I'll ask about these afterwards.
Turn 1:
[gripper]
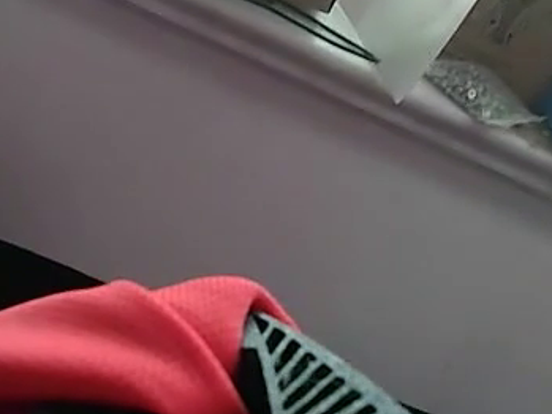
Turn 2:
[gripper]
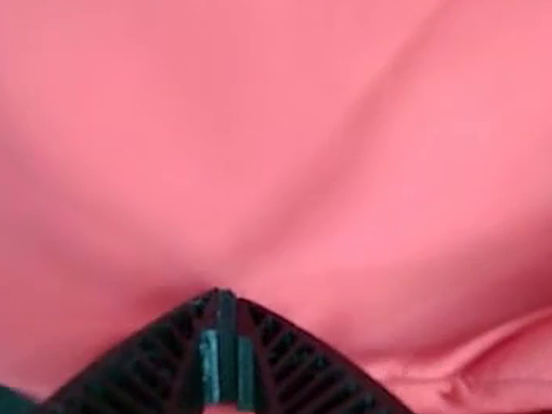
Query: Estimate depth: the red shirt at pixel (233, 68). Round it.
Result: About 12 cm
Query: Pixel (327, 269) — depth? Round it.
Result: About 14 cm
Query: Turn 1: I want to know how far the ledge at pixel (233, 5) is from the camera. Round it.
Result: About 50 cm
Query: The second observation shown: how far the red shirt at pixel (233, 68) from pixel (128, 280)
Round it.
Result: About 5 cm
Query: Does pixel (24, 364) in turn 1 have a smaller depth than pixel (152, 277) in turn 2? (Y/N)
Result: Y
